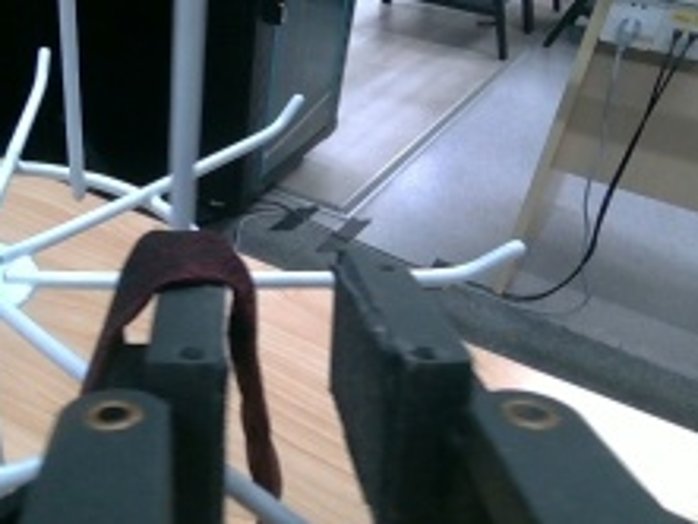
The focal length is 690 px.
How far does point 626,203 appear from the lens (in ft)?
7.213

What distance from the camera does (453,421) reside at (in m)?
0.079

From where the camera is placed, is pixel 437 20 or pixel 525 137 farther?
pixel 437 20

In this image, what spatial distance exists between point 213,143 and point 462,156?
0.970 metres

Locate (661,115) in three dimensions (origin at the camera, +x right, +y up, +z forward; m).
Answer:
(0.547, 0.262, 1.347)

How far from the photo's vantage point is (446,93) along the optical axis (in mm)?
2736

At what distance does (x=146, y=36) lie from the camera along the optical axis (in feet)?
4.554

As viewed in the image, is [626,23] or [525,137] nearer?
[626,23]

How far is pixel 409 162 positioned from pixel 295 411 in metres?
1.858

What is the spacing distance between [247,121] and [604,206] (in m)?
0.755

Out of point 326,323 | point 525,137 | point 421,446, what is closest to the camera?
point 421,446

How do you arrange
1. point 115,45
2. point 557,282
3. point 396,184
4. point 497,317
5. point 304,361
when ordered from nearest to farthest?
point 304,361 < point 115,45 < point 497,317 < point 557,282 < point 396,184

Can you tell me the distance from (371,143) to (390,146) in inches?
2.44

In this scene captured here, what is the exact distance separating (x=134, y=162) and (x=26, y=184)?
111.2 centimetres

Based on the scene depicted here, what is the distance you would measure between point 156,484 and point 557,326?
165.1 centimetres

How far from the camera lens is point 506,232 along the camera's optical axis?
6.257 feet

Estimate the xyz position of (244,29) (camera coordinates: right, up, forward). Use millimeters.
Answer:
(-218, 480, 1411)

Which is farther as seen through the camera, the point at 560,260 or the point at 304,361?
the point at 560,260

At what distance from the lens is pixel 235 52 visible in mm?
1442

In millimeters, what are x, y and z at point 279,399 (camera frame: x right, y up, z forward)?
(-40, -77, 383)

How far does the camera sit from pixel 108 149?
62.25 inches

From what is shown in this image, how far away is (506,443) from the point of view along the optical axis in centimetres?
7.0

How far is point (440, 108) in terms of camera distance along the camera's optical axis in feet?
8.473
